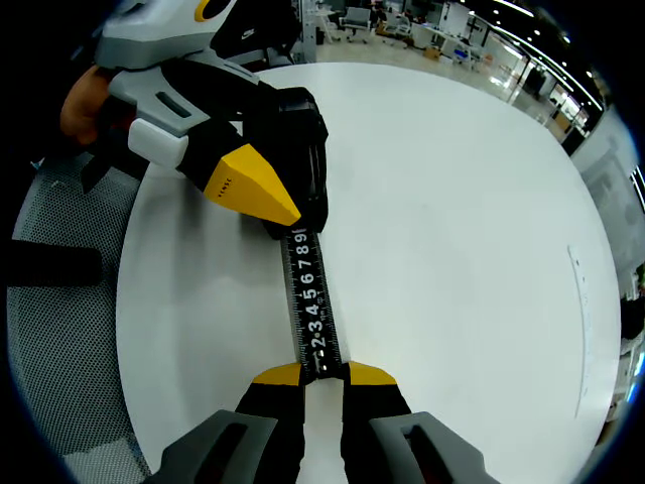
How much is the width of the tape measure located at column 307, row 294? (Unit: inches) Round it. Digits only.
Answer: 1
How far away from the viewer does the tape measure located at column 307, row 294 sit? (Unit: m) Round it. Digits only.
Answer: 0.12
